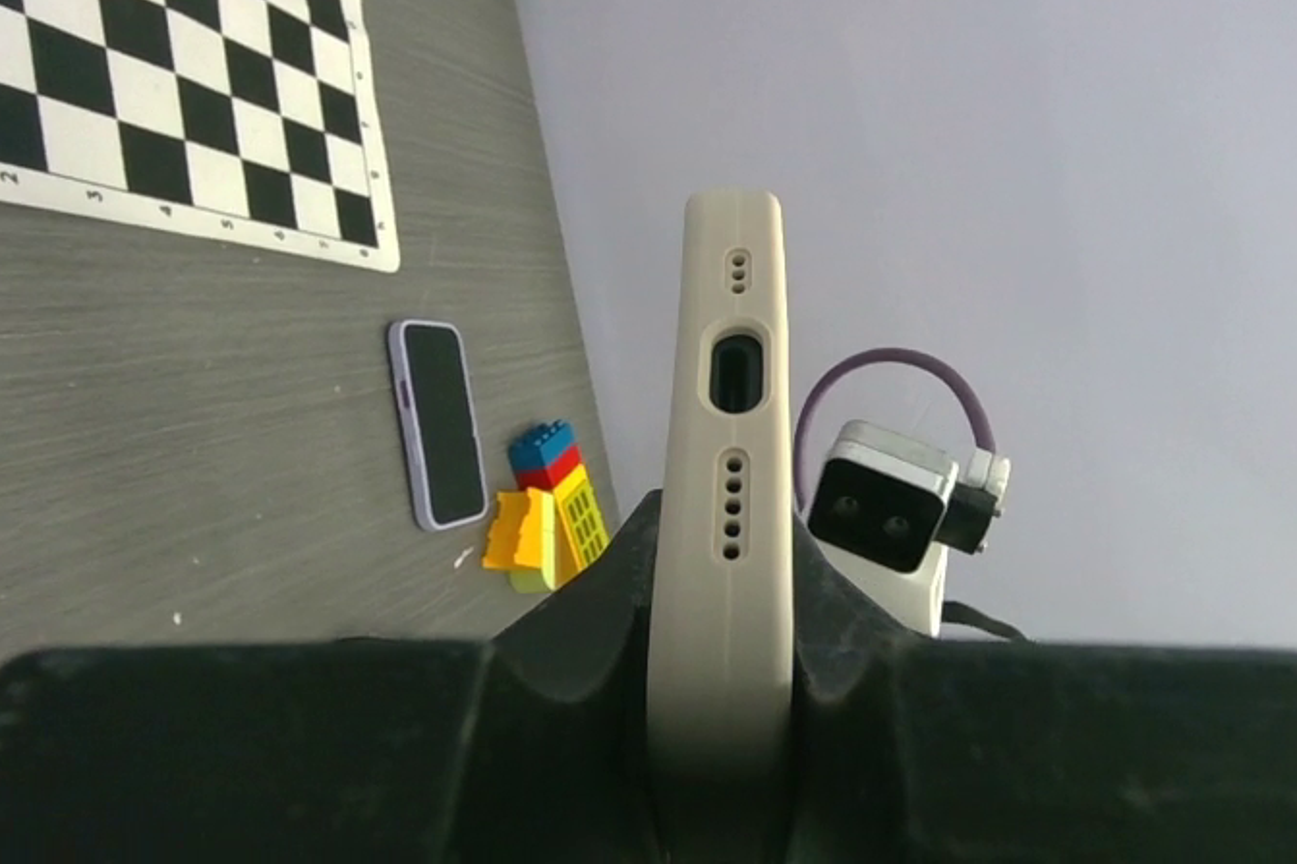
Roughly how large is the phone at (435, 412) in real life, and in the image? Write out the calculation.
Actual size ≈ 15.2 cm
Edges: (420, 319), (454, 525)
Size in pixels = √((454 − 420)² + (525 − 319)²) = 209 px
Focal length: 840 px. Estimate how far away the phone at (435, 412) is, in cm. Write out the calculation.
Distance from the camera = focal length × actual size / size in pixels = 840 × 15.2 / 209 = 61.1 cm
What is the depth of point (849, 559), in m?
0.295
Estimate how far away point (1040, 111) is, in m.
0.779
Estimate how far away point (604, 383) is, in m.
0.918
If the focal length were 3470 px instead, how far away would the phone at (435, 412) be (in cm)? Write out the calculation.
Distance from the camera = focal length × actual size / size in pixels = 3470 × 15.2 / 209 = 252.4 cm
